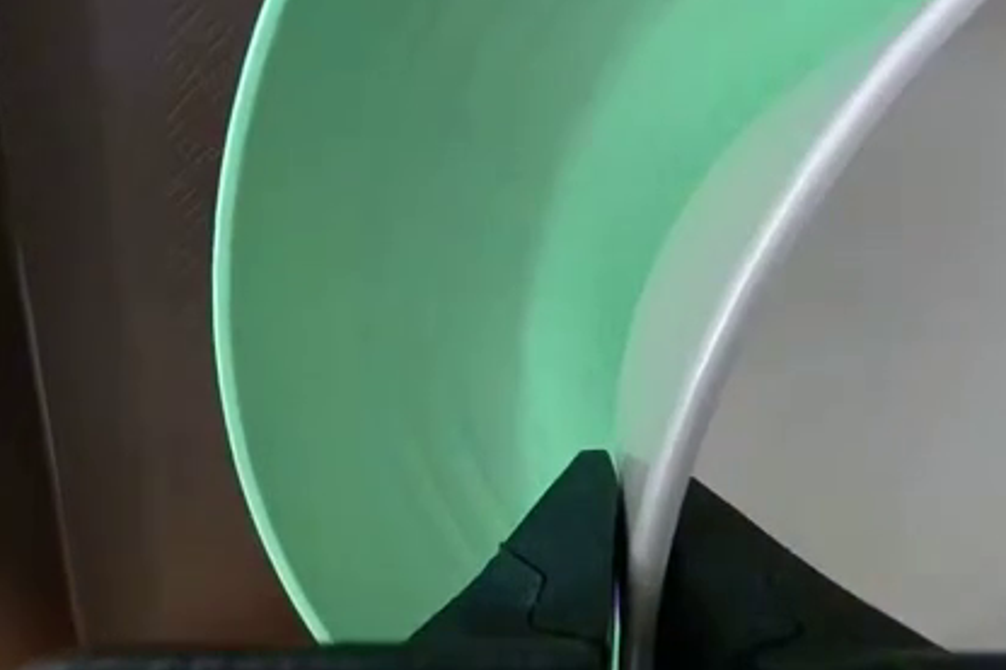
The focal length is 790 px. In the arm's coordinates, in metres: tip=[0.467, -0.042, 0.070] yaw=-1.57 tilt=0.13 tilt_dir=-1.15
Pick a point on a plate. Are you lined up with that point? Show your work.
Plate: pixel (412, 279)
Spot straight below the gripper: (579, 374)
Gap right in the picture ≈ -0.031 m
Gap up in the picture ≈ 0.024 m
Picture right, in the arm's axes = (cos(yaw), sin(yaw)) = (cos(-1.57), sin(-1.57)) = (0.001, -1.000)
Picture up, in the arm's axes = (-sin(yaw), cos(yaw)) = (1.000, 0.001)
Move = gap right · picture right + gap up · picture up = -0.031 · (0.001, -1.000) + 0.024 · (1.000, 0.001) = (0.024, 0.031) m
New position = tip + move = (0.467, -0.042) + (0.024, 0.031) = (0.491, -0.011) m
Length of the move = √(0.024² + 0.031²) = 0.039 m
Lined up (within 0.02 m)? 0.039 ≥ 0.02, so no
